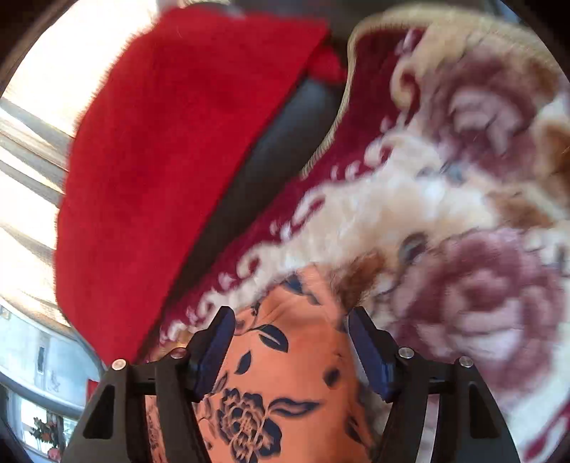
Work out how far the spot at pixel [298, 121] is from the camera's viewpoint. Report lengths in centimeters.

30.5cm

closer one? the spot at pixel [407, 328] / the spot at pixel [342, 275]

The spot at pixel [407, 328]

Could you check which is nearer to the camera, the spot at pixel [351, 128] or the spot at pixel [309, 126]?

The spot at pixel [351, 128]

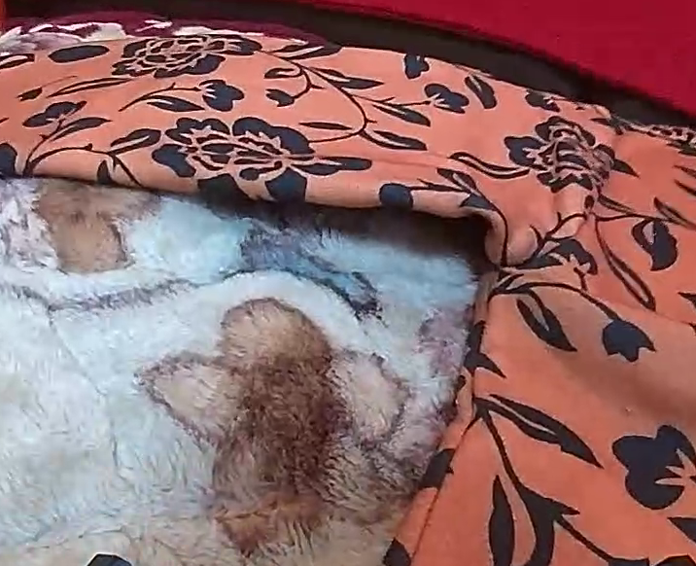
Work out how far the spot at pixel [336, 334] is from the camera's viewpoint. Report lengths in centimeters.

16.9cm

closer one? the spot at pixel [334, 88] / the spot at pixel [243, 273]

The spot at pixel [243, 273]

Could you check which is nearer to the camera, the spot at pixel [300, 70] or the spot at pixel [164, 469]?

The spot at pixel [164, 469]

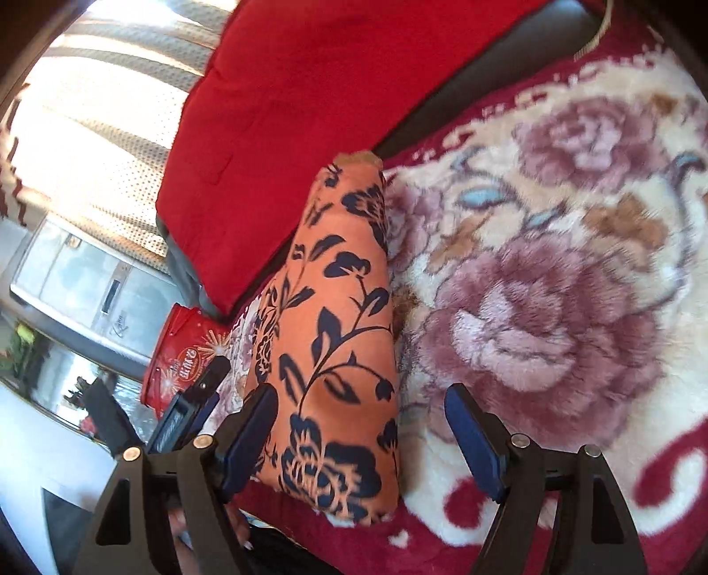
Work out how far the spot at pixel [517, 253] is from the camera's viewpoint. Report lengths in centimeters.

15.1cm

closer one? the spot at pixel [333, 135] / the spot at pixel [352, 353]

The spot at pixel [352, 353]

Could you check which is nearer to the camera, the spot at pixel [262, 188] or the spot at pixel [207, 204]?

The spot at pixel [262, 188]

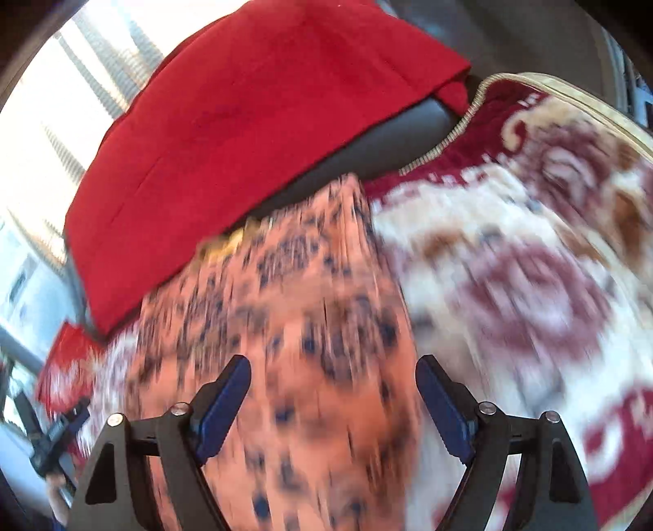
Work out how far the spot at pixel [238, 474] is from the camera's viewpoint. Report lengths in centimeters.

14.7cm

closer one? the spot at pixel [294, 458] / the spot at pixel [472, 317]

The spot at pixel [294, 458]

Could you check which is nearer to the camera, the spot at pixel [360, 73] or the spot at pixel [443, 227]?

The spot at pixel [443, 227]

